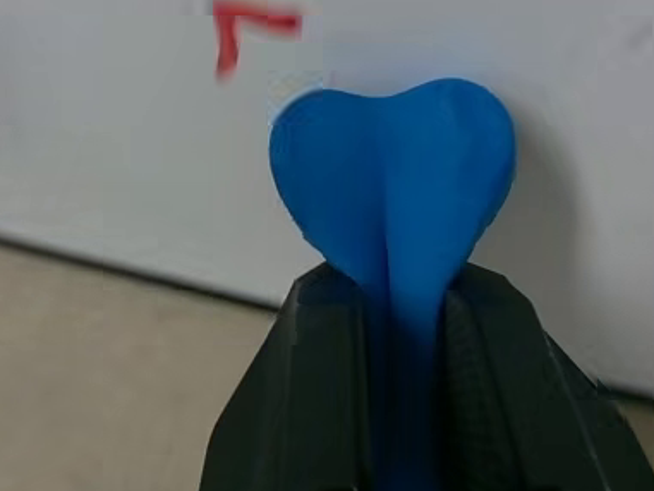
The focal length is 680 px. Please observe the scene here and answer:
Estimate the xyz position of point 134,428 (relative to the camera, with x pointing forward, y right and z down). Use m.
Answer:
(0.153, -0.043, 0.041)

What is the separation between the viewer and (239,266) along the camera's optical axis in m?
0.15

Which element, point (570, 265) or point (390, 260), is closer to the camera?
point (390, 260)

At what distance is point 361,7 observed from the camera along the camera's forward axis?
3.77 inches

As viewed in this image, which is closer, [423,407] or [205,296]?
[423,407]

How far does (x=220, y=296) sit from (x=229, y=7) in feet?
0.25

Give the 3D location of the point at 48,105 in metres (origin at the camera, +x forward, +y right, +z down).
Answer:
(0.124, -0.052, -0.026)

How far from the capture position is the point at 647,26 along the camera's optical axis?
8.7 centimetres

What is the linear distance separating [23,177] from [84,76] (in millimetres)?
38

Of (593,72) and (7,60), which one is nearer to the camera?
(593,72)

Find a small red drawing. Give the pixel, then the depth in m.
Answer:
(227, 16), 0.102 m

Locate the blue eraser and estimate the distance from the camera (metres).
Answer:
[395,172], 0.093 metres

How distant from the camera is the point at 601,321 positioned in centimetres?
12.9

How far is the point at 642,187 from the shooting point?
0.10m

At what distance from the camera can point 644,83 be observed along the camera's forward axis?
93mm

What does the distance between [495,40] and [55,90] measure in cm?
7.8

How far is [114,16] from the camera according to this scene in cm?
10.6

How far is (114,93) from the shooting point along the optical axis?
118 millimetres
